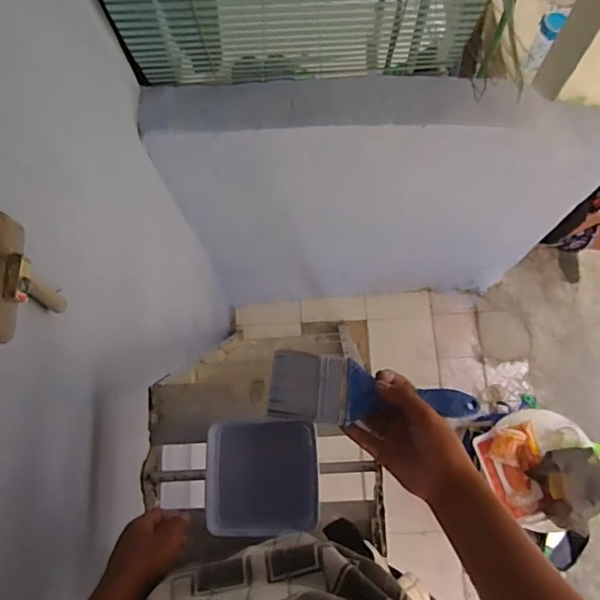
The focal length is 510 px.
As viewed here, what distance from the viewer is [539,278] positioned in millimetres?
2156

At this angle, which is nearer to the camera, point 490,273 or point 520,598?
point 520,598

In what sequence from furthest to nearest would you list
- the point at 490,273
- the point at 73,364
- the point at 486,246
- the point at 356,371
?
the point at 490,273 > the point at 486,246 > the point at 73,364 > the point at 356,371

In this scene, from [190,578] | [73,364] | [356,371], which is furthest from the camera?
[73,364]

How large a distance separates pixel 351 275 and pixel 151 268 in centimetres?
89.6

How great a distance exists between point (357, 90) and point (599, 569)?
1.937 meters

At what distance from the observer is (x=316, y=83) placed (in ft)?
3.445

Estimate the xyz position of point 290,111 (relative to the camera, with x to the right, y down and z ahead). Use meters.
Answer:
(-0.020, -0.403, 1.095)

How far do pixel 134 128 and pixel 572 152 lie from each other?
104.4cm

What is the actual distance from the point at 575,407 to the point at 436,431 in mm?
1858

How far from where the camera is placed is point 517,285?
216.0 cm

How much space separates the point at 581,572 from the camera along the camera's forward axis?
1.860 metres

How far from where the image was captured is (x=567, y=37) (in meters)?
1.120

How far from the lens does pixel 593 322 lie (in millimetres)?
2138

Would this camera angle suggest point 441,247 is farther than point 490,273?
No

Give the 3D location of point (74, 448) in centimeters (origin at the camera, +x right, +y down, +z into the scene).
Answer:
(-32.7, 21.5, 74.5)

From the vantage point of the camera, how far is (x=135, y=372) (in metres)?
0.997

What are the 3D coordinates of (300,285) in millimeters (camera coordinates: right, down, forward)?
(1, -54, 1956)

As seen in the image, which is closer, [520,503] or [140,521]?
[140,521]

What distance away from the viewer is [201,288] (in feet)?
4.909

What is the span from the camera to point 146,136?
3.459ft

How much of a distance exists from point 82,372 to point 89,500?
0.192 metres

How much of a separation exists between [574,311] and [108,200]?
1.932 meters
